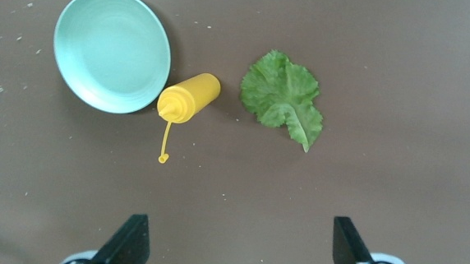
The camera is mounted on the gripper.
**Question:** Grasp planning: width of the green lettuce leaf (m)? A rough figure will do. Just the number.
**Answer:** 0.14

**Question:** depth of the blue plate
Use m. A rough figure will do. Just the number.
**Answer:** 0.53

**Question:** Find the depth of the yellow squeeze bottle. Use m. A rough figure will do. Just the number.
**Answer:** 0.38

